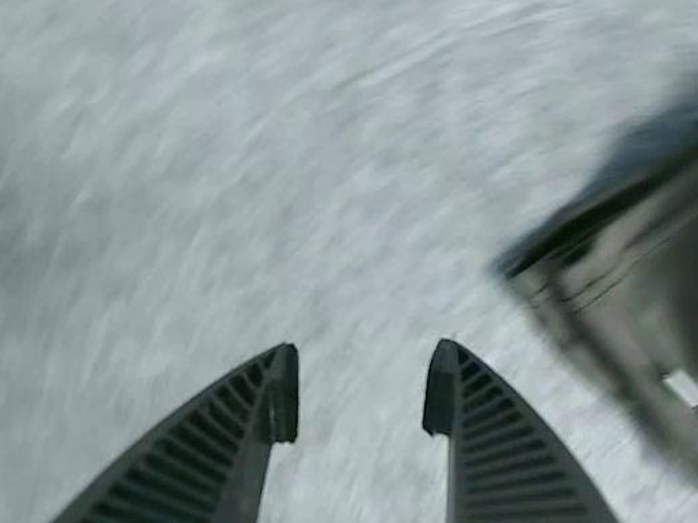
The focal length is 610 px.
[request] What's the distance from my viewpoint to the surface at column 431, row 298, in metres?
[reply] 0.275
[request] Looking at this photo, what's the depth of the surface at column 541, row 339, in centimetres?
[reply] 27.7
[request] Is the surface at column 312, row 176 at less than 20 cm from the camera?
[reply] nope
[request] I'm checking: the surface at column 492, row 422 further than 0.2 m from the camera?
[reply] nope
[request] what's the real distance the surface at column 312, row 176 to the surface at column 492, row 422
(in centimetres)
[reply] 18.3
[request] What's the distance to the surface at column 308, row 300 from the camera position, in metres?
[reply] 0.276
